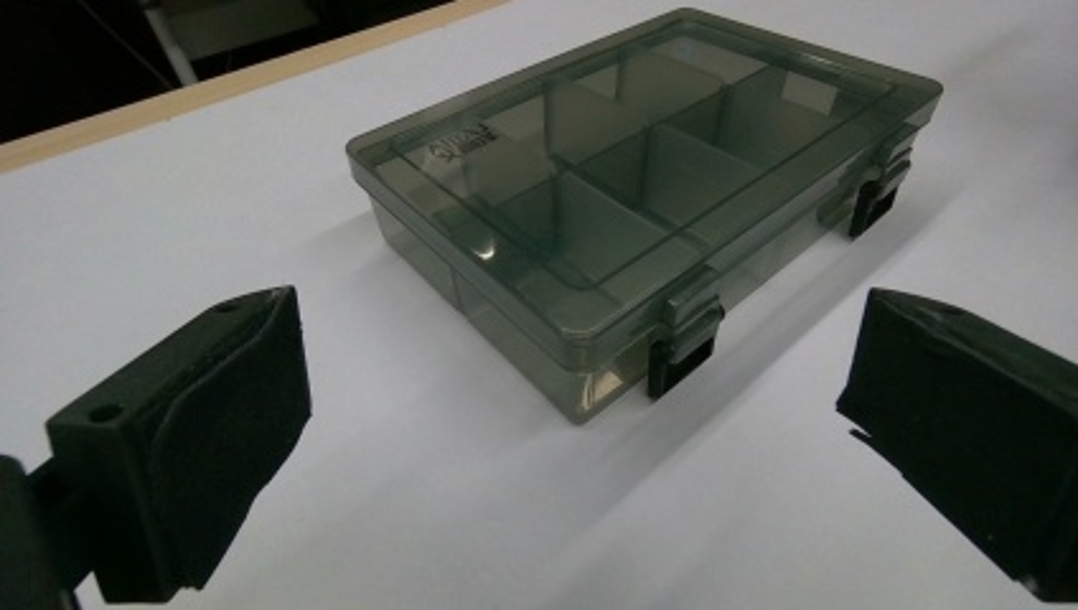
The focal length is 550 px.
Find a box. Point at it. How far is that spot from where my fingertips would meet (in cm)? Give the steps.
Where the fingertips would meet: pixel (588, 314), depth ≈ 11.2 cm
Box: pixel (636, 191), depth ≈ 23.4 cm
Ahead = object depth - fingertip depth = 23.4 - 11.2 = 12.2 cm
Right of the fingertips ≈ 3.2 cm
Down from the fingertips ≈ -5.0 cm
Straight-line distance = √(ahead² + right² + down²) = √(12.2² + 3.2² + (-5.0)²) = 13.6 cm
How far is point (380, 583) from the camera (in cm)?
14.3
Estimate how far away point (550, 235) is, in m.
0.171
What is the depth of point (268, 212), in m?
0.260
